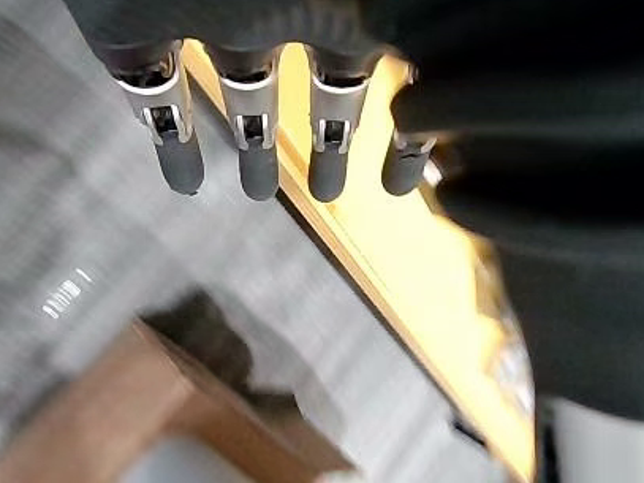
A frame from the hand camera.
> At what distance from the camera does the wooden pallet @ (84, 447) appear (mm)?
501 mm
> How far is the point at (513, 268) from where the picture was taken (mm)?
67 mm
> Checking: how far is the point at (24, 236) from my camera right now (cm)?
51.9 cm
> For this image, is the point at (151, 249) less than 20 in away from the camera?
No
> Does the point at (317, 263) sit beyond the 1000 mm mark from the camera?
No
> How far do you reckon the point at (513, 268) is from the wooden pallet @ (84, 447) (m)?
0.567 m
